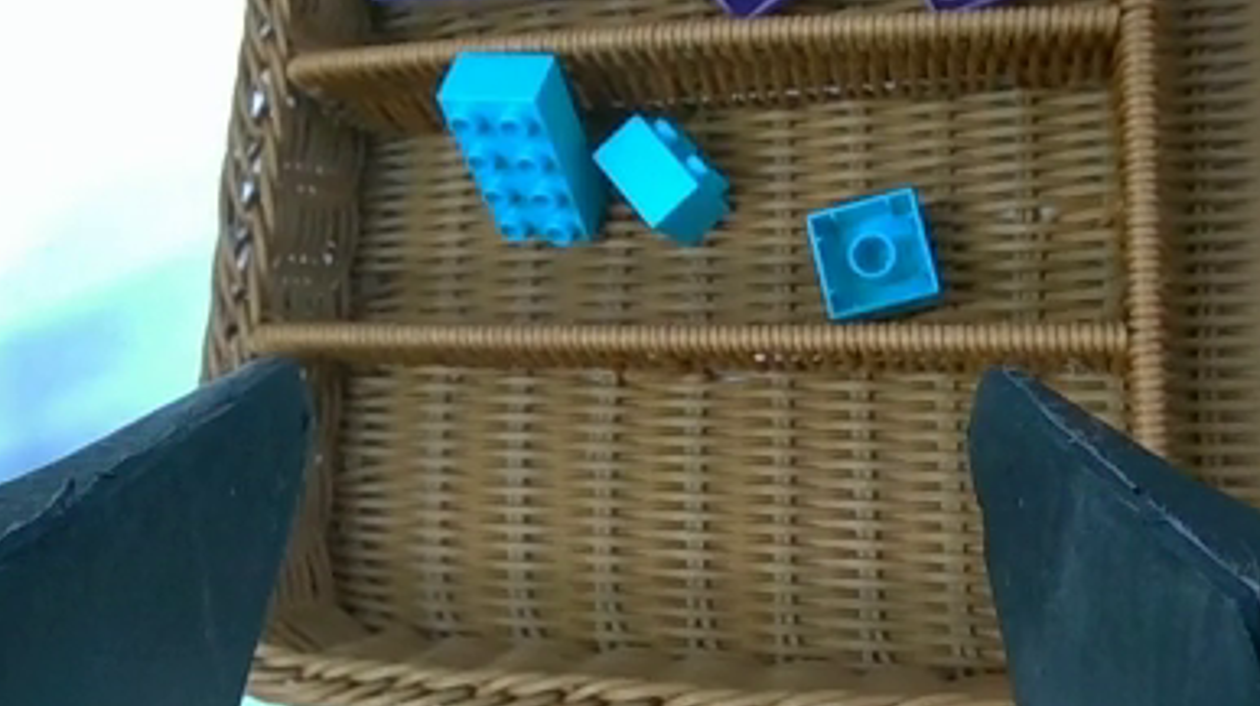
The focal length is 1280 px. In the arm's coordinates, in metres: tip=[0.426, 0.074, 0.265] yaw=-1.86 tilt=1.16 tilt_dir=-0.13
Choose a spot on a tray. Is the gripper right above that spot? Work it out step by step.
Tray: at (685, 697)
Spot straight below the gripper: (943, 504)
Offset right in the image ≈ -0.060 m
Offset up in the image ≈ -0.050 m
Image right, in the arm's axes = (cos(yaw), sin(yaw)) = (cos(-1.86), sin(-1.86)) = (-0.285, -0.958)
Image up, in the arm's axes = (-sin(yaw), cos(yaw)) = (0.958, -0.285)
Move = offset right × image right + offset up × image up = -0.060 × (-0.285, -0.958) + (-0.050) × (0.958, -0.285) = (-0.031, 0.072) m
New position = tip + move = (0.426, 0.074) + (-0.031, 0.072) = (0.395, 0.146) m
Distance to move = √((-0.031)² + 0.072²) = 0.078 m
Lined up (within 0.02 m)? 0.078 ≥ 0.02, so no
